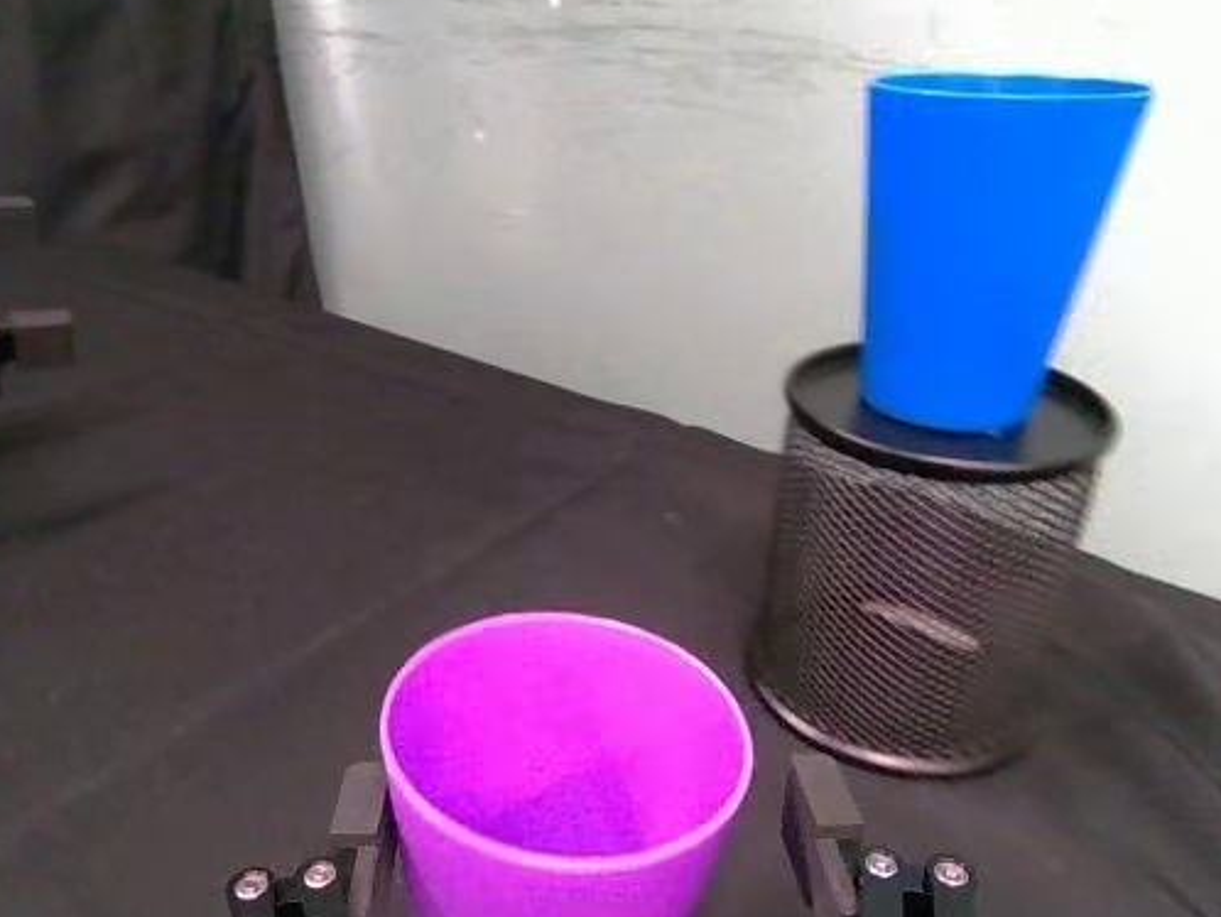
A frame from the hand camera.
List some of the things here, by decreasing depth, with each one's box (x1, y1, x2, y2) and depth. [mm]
- black mesh basket: [750, 348, 1116, 775], 243 mm
- blue plastic cup: [863, 74, 1152, 432], 215 mm

